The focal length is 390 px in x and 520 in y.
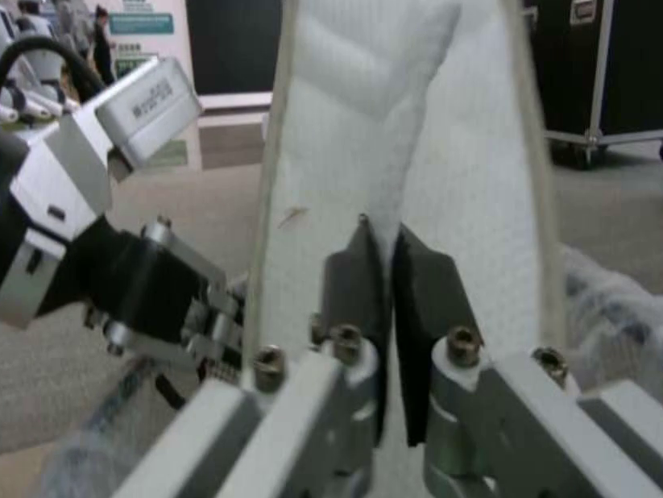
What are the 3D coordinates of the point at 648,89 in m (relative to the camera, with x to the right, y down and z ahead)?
(1.701, -0.645, 1.973)

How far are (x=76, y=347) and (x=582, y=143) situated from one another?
7.534 feet

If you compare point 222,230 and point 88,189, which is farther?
point 222,230

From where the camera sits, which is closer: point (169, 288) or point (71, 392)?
point (169, 288)

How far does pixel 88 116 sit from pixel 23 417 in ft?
2.62

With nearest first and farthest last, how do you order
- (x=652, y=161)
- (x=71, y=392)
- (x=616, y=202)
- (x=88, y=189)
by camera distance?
(x=88, y=189), (x=71, y=392), (x=616, y=202), (x=652, y=161)

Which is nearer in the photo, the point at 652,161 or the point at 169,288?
the point at 169,288

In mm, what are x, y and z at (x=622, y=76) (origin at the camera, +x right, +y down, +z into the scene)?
(1507, -672, 1911)

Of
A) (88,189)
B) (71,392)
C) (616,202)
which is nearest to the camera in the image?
(88,189)

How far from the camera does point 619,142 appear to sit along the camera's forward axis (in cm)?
200.0

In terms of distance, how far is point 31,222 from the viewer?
14.3cm

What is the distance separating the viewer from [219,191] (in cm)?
198.1

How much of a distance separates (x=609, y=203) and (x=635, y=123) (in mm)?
937

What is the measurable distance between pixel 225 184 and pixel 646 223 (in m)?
1.80

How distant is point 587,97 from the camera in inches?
76.34

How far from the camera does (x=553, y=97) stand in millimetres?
2163

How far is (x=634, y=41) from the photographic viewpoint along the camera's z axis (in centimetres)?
187.6

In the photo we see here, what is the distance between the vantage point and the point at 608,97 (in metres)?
1.92

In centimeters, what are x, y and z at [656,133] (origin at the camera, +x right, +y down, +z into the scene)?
(183.7, -49.0, 207.1)

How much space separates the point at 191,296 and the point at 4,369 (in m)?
0.99

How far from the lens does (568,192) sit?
1.54 m

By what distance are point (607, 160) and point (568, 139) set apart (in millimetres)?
218

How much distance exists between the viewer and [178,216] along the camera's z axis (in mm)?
1662
